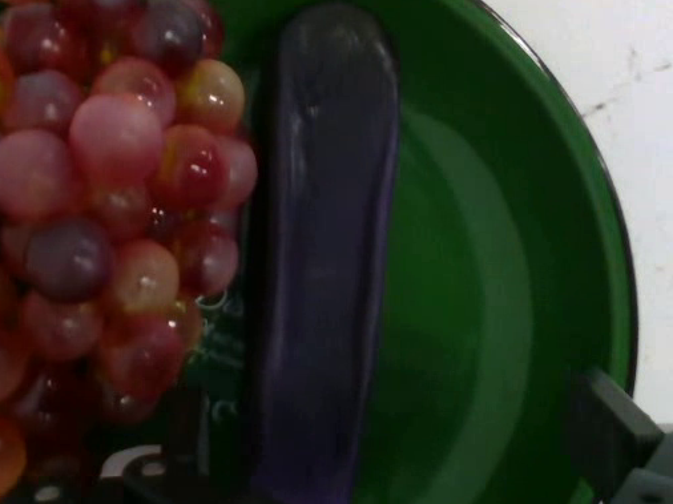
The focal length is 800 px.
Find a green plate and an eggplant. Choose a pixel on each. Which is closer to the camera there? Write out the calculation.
Green plate: at (518, 319), depth ≈ 24.1 cm
Eggplant: at (322, 254), depth ≈ 21.2 cm
Compare the depths: 21.2 < 24.1
Closer: eggplant
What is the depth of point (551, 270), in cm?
23.8
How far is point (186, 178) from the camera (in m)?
0.19
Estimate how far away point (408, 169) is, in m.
0.25
